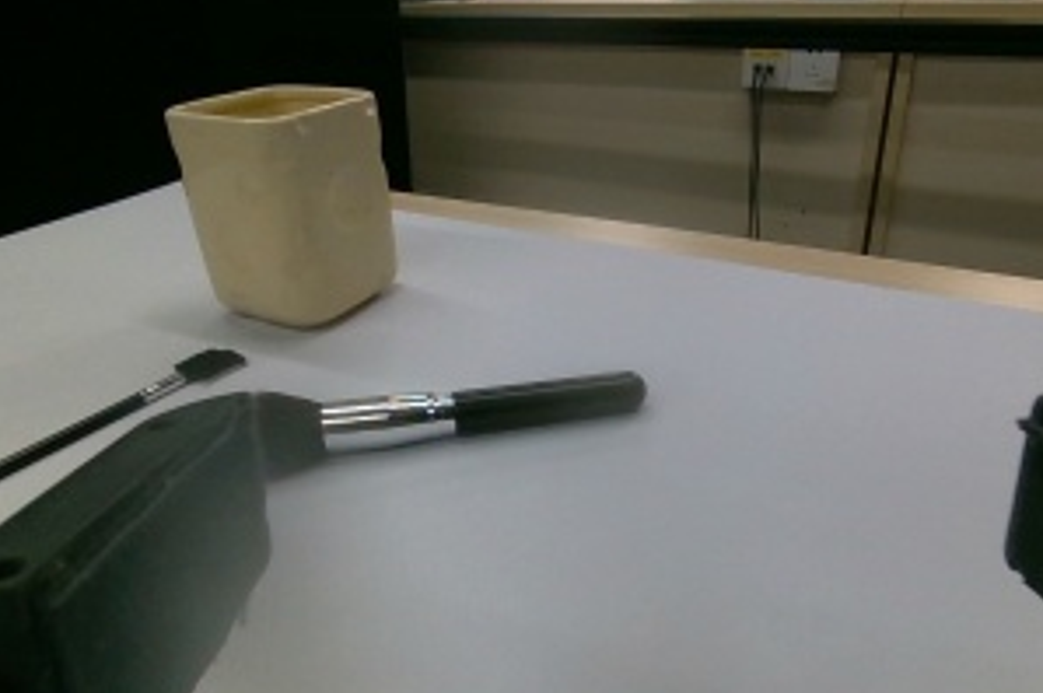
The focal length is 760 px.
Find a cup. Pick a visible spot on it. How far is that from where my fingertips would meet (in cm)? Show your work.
Where the fingertips would meet: pixel (625, 411), depth ≈ 11.2 cm
Cup: pixel (274, 145), depth ≈ 34.6 cm
Forward = object depth - fingertip depth = 34.6 - 11.2 = 23.4 cm
Right of the fingertips ≈ -14.1 cm
Down from the fingertips ≈ -10.8 cm
Straight-line distance = √(forward² + right² + down²) = √(23.4² + (-14.1)² + (-10.8)²) = 29.4 cm
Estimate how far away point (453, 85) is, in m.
1.691
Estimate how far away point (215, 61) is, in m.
1.021
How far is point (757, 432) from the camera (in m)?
0.303
